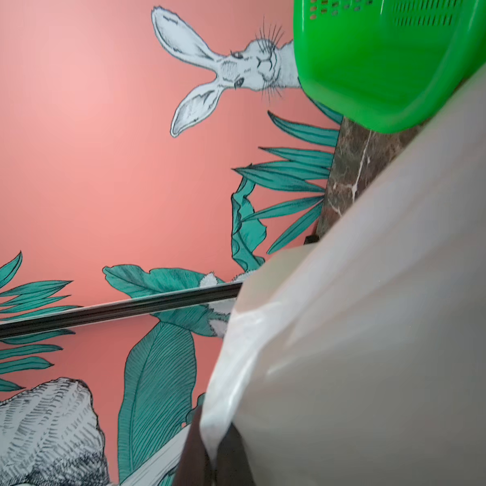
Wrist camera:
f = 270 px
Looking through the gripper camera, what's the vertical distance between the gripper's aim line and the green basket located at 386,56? Up: 13.0 cm.
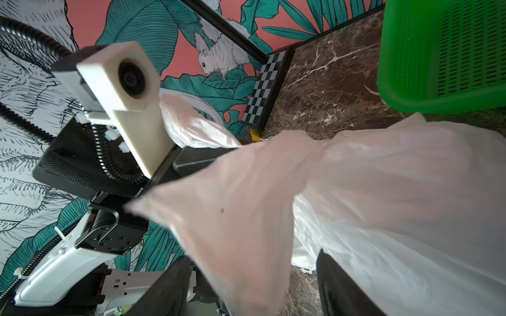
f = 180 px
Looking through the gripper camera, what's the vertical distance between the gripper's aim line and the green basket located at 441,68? Up: 8.7 cm.
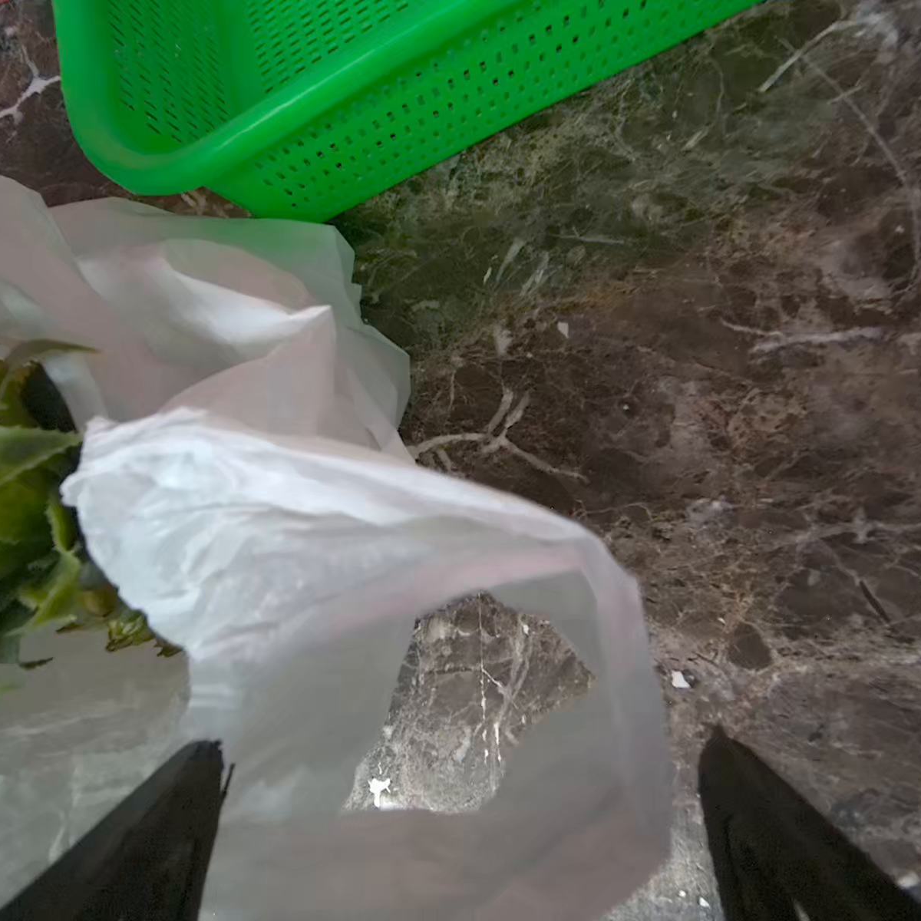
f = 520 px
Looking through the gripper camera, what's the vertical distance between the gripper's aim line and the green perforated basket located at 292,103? Up: 11.7 cm.
